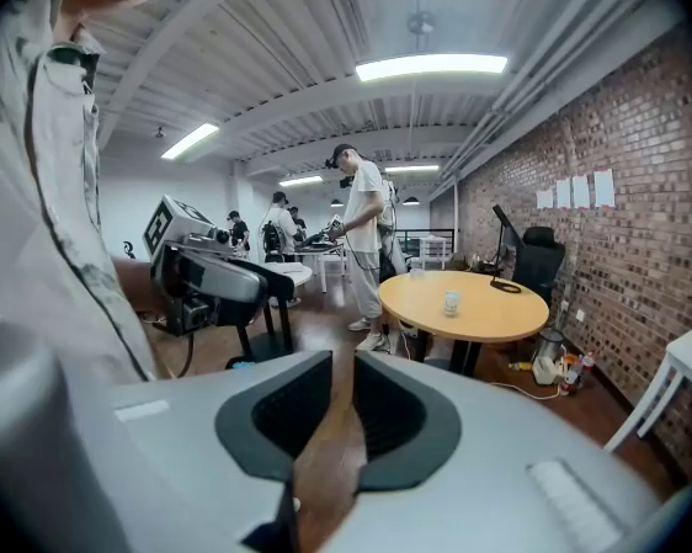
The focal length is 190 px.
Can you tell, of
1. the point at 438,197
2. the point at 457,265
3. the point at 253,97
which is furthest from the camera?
the point at 438,197

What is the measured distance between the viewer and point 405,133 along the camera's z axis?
8.705ft

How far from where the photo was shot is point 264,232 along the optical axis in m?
2.254

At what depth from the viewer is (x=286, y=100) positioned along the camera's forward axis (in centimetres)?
166.9

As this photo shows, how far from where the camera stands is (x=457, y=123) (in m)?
2.294

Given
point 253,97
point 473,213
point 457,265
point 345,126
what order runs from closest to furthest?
point 253,97
point 345,126
point 473,213
point 457,265

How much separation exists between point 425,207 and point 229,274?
6.049 metres

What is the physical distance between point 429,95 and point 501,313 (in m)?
2.726

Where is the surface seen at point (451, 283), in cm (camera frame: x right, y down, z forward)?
(69.2, 5.7, 113.4)

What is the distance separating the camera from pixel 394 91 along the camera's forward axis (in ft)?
4.649

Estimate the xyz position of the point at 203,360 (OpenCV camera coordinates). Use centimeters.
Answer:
(-132.3, 80.8, 144.1)

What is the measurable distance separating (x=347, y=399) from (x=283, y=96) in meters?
3.210

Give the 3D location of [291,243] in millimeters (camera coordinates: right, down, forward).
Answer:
(-739, -442, 2422)

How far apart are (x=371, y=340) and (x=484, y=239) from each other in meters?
3.098

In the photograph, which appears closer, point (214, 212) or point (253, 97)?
point (253, 97)

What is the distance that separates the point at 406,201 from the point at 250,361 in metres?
5.530

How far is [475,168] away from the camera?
296.4cm

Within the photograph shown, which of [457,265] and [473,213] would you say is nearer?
[473,213]

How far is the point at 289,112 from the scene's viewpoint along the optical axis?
173.5cm

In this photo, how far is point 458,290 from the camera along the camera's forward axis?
1.022 meters

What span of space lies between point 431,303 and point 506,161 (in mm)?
2863

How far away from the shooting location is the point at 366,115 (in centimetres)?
228.8
